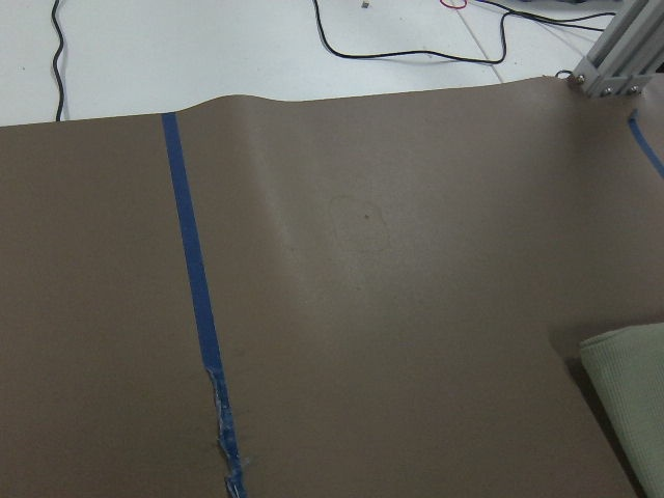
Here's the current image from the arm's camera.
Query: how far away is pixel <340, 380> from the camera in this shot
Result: 28.0 cm
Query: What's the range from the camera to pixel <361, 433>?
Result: 26.6 cm
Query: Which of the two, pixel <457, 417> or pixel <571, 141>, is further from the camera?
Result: pixel <571, 141>
